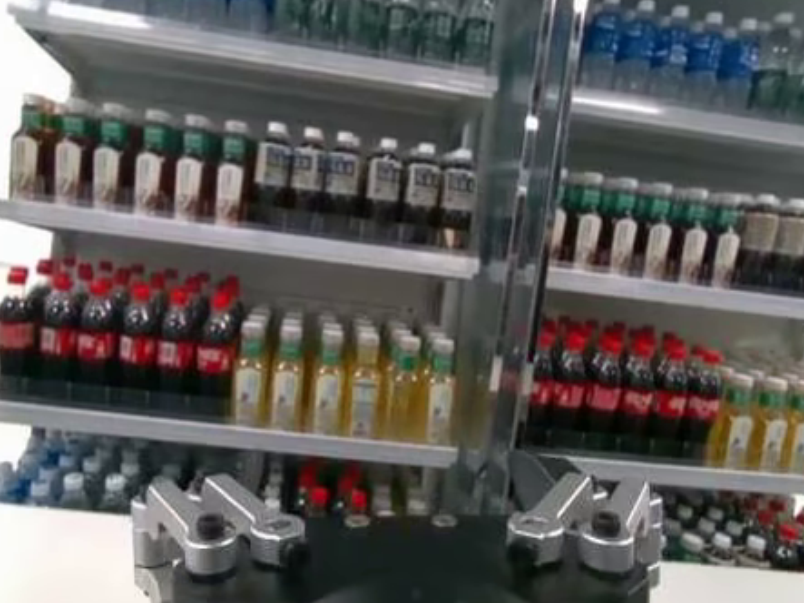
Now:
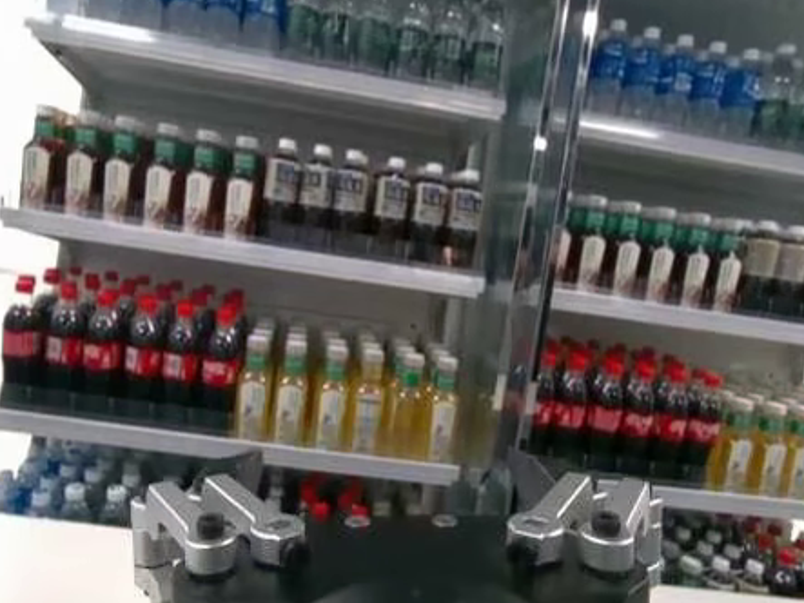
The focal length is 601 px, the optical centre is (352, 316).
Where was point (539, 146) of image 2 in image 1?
[531, 124]
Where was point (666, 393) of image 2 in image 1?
[665, 370]
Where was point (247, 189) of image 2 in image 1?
[238, 174]
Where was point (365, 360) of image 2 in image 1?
[361, 344]
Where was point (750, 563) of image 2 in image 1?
[751, 539]
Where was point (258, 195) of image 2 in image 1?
[249, 179]
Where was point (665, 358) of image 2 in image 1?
[664, 336]
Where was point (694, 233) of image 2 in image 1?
[691, 208]
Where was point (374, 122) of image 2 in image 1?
[366, 103]
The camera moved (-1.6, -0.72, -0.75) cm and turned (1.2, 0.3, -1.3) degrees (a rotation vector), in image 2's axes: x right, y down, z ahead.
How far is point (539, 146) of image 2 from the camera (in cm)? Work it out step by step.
Same point in image 1: (531, 124)
Lens distortion: small
Without the rotation = (531, 124) rotated by (-1.2, -0.3, 1.3) degrees = (531, 142)
Parallax in x = 531 - 539 = -8 px, too small to triangulate
Estimated depth ≈ 100.8 cm
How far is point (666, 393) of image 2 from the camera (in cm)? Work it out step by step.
Same point in image 1: (665, 370)
Lens distortion: small
Without the rotation = (665, 370) rotated by (-1.2, -0.3, 1.3) degrees = (660, 390)
Parallax in x = 660 - 666 = -6 px, too small to triangulate
Estimated depth ≈ 119.5 cm
